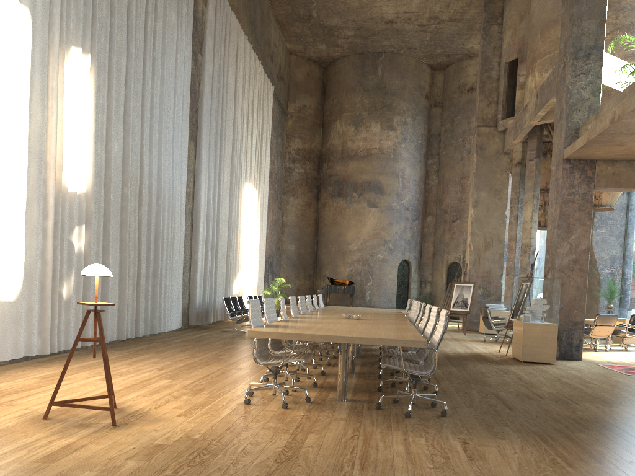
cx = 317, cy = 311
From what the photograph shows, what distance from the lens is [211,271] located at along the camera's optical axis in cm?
1440

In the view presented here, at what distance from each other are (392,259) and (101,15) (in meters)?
17.4

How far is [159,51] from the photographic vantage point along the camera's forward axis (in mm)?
10558

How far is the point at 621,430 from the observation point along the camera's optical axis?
5020mm

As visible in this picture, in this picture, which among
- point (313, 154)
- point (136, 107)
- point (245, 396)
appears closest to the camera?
point (245, 396)

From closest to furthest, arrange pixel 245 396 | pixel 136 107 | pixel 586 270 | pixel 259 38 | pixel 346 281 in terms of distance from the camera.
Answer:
pixel 245 396 → pixel 136 107 → pixel 586 270 → pixel 259 38 → pixel 346 281

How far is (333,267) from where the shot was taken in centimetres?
2492

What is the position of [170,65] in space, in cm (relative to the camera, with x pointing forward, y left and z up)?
(1106, 299, 500)

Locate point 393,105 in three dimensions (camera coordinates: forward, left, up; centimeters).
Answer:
(2398, -334, 909)

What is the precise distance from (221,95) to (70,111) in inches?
284

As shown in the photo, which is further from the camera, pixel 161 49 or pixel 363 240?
pixel 363 240

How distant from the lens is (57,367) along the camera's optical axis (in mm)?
6894

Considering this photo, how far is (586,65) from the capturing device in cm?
1029

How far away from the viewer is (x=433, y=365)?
16.8 ft

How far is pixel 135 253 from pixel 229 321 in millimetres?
6850

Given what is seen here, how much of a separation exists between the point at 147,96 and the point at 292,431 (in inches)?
321

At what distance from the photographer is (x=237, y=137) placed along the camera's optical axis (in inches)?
637

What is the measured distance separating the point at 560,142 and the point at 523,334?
13.0ft

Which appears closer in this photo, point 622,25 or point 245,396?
point 245,396

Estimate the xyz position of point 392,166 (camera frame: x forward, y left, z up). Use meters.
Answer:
(24.13, -3.31, 6.43)

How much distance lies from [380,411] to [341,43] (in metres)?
21.7

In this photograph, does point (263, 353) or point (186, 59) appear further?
point (186, 59)

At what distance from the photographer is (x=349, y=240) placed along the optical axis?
962 inches
